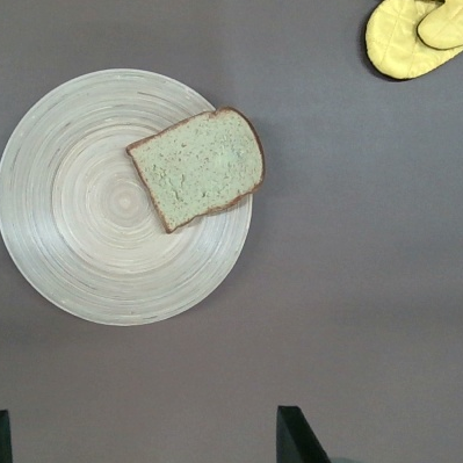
Robot gripper question: is the bread within 60 cm of the fingertips in a straight line? Answer yes or no.
Yes.

Answer left or right: which side of the hand is the plate seen at (x=86, y=240) on in the photo?
Left.

Which way in the image should the gripper move, vertically, to close in on the plate seen at (x=86, y=240)? Reply with up or down.
Up.

